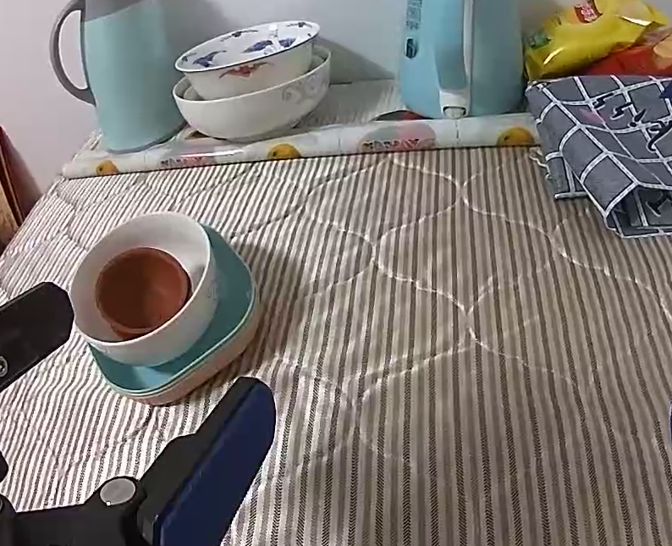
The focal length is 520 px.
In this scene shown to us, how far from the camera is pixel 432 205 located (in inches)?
18.31

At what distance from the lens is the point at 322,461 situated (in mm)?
313

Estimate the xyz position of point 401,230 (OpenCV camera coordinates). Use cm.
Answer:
(5.7, -3.7, 44.9)

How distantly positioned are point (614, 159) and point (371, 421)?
280 millimetres

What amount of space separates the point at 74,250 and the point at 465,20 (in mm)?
466

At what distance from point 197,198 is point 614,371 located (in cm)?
43.3

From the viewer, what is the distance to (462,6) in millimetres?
414

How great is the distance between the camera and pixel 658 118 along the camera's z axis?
415 mm

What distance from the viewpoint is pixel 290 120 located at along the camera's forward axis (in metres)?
0.561

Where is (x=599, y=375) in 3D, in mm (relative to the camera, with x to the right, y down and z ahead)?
(173, 72, 312)

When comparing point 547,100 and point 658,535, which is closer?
point 658,535

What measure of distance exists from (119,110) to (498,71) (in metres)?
0.468

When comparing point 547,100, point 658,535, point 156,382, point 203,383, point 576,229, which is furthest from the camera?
point 547,100

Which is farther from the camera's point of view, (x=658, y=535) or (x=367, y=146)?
(x=367, y=146)

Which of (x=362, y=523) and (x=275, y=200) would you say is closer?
(x=362, y=523)

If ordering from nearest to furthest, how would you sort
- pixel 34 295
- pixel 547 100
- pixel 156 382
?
pixel 34 295
pixel 156 382
pixel 547 100

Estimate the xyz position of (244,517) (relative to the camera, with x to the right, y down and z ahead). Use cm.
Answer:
(-6.5, 15.0, 29.8)

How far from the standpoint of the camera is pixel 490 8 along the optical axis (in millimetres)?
462

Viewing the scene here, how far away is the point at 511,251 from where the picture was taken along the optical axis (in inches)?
15.94

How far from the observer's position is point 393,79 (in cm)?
66.4

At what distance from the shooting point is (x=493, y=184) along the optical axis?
0.470 metres

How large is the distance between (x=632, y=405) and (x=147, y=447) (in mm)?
332

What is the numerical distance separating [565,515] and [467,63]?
0.425m
